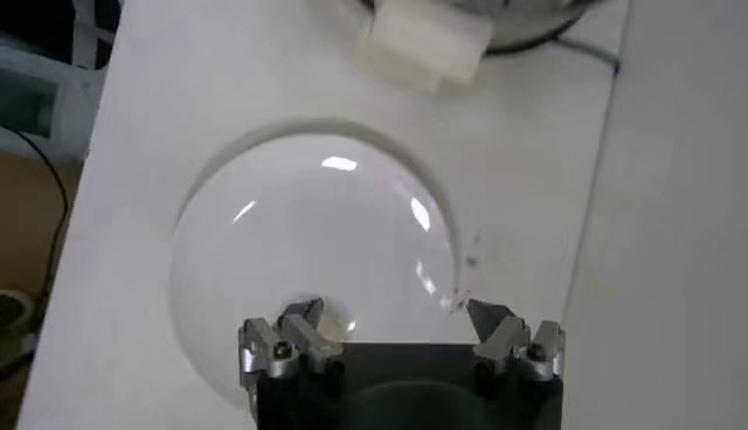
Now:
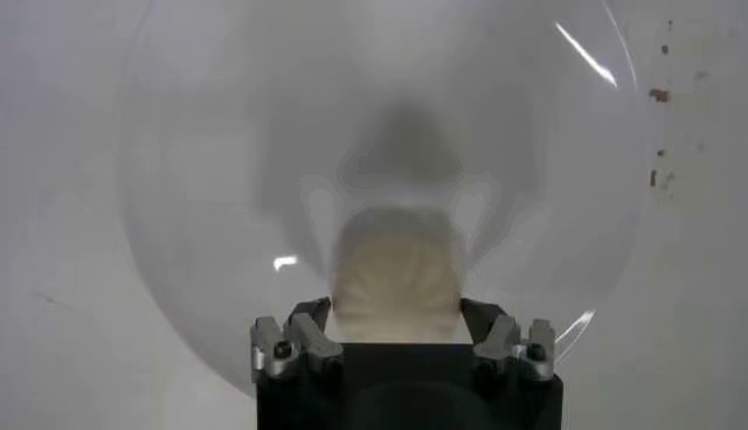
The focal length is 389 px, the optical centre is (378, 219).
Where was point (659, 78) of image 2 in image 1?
[473, 252]
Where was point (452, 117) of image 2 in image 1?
[357, 253]
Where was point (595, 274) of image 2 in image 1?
hidden
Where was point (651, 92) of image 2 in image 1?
[468, 258]
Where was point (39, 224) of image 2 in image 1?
[106, 269]
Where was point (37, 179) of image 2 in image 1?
[114, 243]
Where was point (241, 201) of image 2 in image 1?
[230, 278]
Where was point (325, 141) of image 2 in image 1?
[285, 254]
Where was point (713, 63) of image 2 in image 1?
[502, 249]
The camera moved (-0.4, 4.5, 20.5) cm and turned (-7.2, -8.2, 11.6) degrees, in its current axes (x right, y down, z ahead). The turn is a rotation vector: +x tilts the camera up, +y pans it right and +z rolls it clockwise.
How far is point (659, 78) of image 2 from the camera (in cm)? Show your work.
In image 1: (473, 252)
Lens distortion: small
With the camera's turn undone = (473, 252) rotated by (7.2, 8.2, -11.6) degrees = (534, 177)
Parallax in x = 534 - 659 = -125 px
Pixels from centre = 534 - 378 = 156 px
Depth = (focal length * move right - pixels from centre * move ahead) / parallax = (389 * (-0.4) - 156 * 20.5) / (-125) = (-155.6 - 3198) / (-125) = -3353.6 / (-125) = 26.8 cm
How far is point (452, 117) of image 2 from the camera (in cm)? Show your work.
In image 1: (357, 253)
Lens distortion: small
With the camera's turn undone = (357, 253) rotated by (7.2, 8.2, -11.6) degrees = (415, 202)
Parallax in y = 202 - 117 = 85 px
Pixels from centre = 202 - 219 = -17 px
Depth = (focal length * move down - pixels from centre * move ahead) / parallax = (389 * 4.5 - (-17) * 20.5) / 85 = (1750.5 - (-348.5)) / 85 = 2099 / 85 = 24.7 cm
